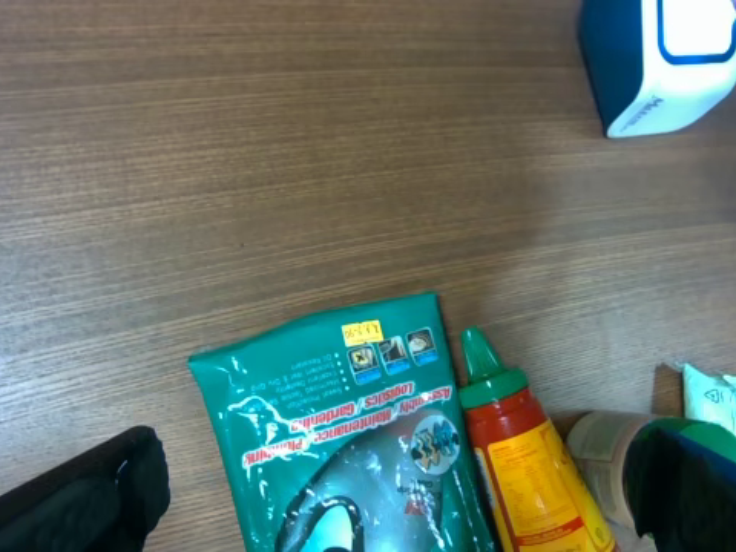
| end effector aim correction toward the bottle at pixel x=545, y=508 | 7.3 cm to the right / 14.6 cm down |
| axial distance tip to the bottle at pixel x=545, y=508 | 10.6 cm |
